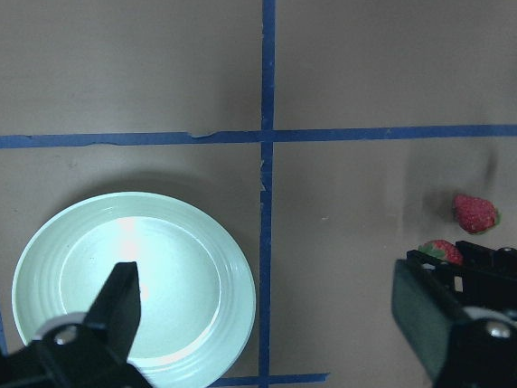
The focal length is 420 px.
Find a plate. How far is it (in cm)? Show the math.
Pixel: (196, 283)
Opposite edges: (26, 246), (252, 322)
Apparent size = √((252 − 26)² + (322 − 246)²) = 238 px
Physical size ≈ 19.3 cm
Depth = focal length × physical size ÷ apparent size = 420 × 19.3 ÷ 238 = 34.1 cm
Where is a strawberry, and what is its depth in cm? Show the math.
Pixel: (477, 215)
Opposite edges: (471, 233), (479, 198)
Apparent size = √((479 − 471)² + (233 − 198)²) = 36 px
Physical size ≈ 3.0 cm
Depth = focal length × physical size ÷ apparent size = 420 × 3.0 ÷ 36 = 35.0 cm
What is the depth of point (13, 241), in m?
0.35
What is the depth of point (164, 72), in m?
0.33
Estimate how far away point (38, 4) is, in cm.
30.9
